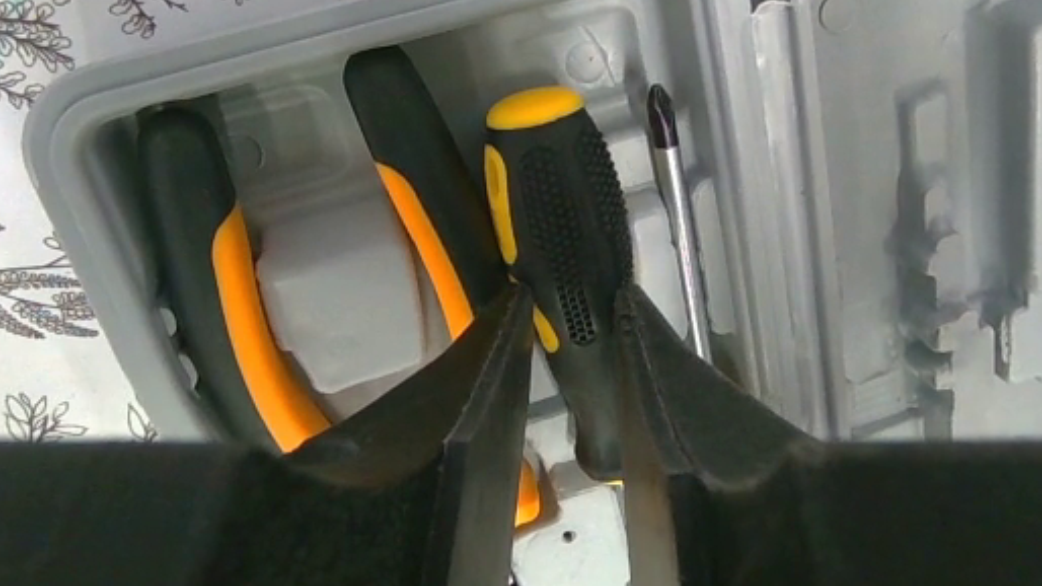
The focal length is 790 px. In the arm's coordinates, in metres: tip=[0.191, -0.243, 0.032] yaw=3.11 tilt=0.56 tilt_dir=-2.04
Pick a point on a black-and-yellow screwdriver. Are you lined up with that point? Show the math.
Black-and-yellow screwdriver: pixel (550, 171)
Spot straight below the gripper: (568, 301)
Gap right in the image ≈ -0.004 m
Gap up in the image ≈ 0.027 m
Image right, in the arm's axes = (cos(yaw), sin(yaw)) = (cos(3.11), sin(3.11)) = (-1.000, 0.032)
Image up, in the arm's axes = (-sin(yaw), cos(yaw)) = (-0.032, -1.000)
Move = gap right × image right + gap up × image up = -0.004 × (-1.000, 0.032) + 0.027 × (-0.032, -1.000) = (0.003, -0.027) m
Target = tip + move = (0.191, -0.243) + (0.003, -0.027) = (0.194, -0.270) m
Length of the move = √(0.003² + (-0.027)²) = 0.027 m
Lined up (within 0.02 m)? 0.027 ≥ 0.02, so no
